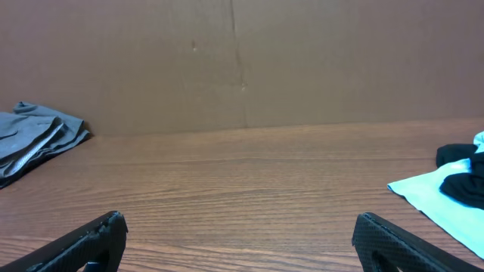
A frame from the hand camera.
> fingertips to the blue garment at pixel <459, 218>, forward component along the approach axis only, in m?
0.159 meters forward.
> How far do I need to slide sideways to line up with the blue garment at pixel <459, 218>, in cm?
Estimate: 26.8 centimeters right.
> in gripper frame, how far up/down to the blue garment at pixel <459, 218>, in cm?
It's 14.6 centimeters down in the gripper's frame.
